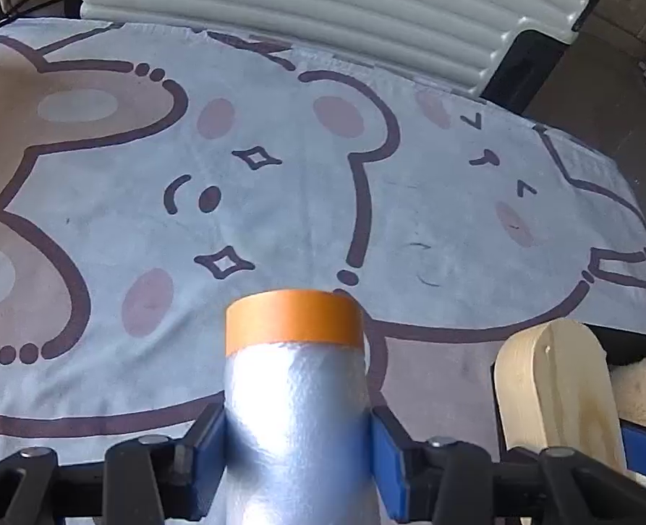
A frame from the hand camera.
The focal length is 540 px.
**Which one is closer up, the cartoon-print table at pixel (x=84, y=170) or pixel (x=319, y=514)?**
Pixel (x=319, y=514) is closest.

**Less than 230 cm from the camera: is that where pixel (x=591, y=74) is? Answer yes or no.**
Yes.

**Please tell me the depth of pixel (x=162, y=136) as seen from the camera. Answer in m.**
About 0.399 m from the camera.

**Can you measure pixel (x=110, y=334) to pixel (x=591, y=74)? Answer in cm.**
That's roughly 127.9 cm.

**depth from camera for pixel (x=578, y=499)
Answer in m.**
I'd estimate 0.076 m.

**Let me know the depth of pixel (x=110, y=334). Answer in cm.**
Maybe 29.8 cm.

